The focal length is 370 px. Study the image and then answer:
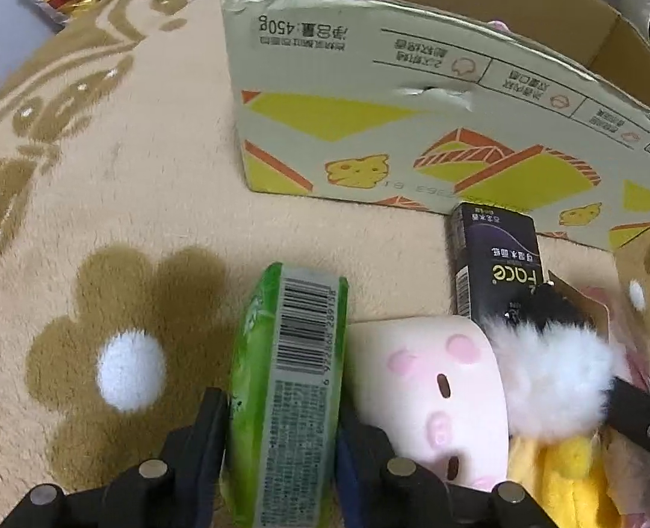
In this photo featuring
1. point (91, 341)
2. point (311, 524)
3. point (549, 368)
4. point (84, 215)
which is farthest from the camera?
point (84, 215)

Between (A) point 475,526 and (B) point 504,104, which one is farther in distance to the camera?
(B) point 504,104

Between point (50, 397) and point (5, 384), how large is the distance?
0.030 meters

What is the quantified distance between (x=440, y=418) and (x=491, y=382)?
22 millimetres

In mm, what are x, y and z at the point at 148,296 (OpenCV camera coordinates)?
(-78, 14, 152)

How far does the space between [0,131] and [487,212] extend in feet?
1.141

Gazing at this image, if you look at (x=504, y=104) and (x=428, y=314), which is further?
(x=428, y=314)

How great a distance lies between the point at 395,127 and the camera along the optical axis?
0.132 m

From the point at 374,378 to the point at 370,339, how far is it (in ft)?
0.045

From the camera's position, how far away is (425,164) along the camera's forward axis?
5.96 inches

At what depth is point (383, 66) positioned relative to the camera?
104 millimetres

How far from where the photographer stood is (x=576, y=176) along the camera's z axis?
0.140m

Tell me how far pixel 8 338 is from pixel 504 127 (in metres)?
0.240

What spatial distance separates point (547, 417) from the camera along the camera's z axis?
10.6 centimetres

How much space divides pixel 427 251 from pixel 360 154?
0.062 m

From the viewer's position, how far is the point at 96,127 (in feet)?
0.625

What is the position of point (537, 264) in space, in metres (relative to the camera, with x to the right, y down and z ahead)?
(0.107, -0.002, 0.165)

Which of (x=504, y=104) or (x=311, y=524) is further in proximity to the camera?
(x=504, y=104)

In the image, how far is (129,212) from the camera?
6.64 inches

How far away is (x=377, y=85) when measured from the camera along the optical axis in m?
0.113

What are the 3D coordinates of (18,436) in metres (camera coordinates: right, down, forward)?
(-0.137, 0.075, 0.111)

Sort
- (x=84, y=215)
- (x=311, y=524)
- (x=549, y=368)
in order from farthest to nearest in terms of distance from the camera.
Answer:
(x=84, y=215) > (x=549, y=368) > (x=311, y=524)

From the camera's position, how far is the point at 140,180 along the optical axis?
6.97 inches
